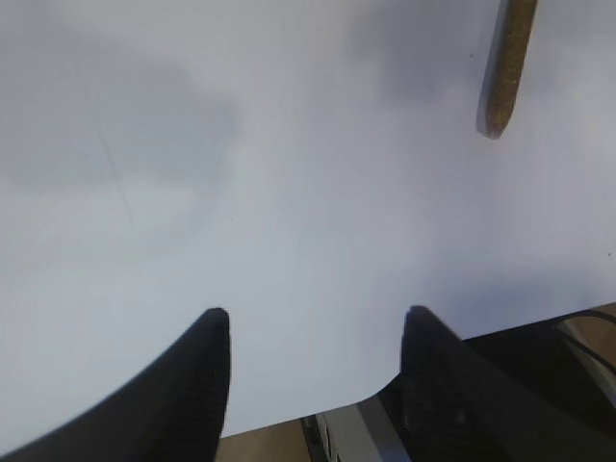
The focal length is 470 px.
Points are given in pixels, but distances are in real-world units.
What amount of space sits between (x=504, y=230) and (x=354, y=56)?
138 millimetres

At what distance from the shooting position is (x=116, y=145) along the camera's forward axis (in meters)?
0.26

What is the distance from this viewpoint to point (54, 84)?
24.7 centimetres

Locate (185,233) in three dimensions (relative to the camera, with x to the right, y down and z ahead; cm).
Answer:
(-7.0, 1.0, 26.9)

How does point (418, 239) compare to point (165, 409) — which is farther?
point (418, 239)

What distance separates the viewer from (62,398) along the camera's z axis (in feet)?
0.92

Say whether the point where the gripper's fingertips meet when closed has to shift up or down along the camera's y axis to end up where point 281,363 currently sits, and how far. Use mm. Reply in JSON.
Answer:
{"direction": "down", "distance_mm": 59}

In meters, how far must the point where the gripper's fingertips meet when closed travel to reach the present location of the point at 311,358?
0.18

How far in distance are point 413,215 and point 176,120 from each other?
0.477 feet

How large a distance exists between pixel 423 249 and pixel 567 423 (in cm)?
21.8

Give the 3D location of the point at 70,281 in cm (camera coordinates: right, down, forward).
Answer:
(-13.3, 3.7, 26.8)

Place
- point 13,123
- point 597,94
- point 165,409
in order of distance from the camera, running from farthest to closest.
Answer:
point 597,94 → point 13,123 → point 165,409

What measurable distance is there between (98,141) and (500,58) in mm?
222

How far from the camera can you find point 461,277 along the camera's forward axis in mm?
294

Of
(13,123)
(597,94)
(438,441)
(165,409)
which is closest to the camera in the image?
(165,409)

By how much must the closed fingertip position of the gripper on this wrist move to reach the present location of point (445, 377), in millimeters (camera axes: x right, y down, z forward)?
(24, -1, -31)

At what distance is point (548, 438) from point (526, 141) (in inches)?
9.66

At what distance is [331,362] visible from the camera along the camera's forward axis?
11.61 inches

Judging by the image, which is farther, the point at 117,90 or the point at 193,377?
the point at 117,90

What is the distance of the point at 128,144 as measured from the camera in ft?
0.84

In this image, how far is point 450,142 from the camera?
10.84 inches

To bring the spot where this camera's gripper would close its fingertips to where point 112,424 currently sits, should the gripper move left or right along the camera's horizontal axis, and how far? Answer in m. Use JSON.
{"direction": "left", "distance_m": 0.031}

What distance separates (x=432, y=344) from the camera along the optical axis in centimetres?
9.7

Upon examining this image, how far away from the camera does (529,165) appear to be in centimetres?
28.3

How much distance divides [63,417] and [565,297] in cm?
31.7

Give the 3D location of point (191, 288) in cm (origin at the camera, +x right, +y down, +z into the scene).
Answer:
(-6.8, 4.3, 27.6)

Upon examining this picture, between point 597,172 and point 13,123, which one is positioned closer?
point 13,123
